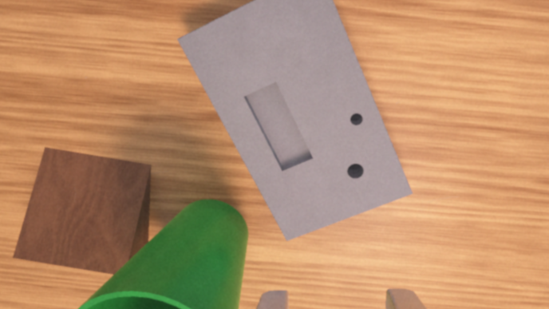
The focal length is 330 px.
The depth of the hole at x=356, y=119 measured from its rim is 10 millimetres.
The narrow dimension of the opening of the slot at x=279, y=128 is 23 millimetres.
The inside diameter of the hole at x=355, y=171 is 11 millimetres.
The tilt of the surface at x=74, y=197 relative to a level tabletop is 26 deg.
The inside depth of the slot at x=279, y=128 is 6 millimetres.
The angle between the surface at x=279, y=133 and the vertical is 90 deg.
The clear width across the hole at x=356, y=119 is 8 millimetres.
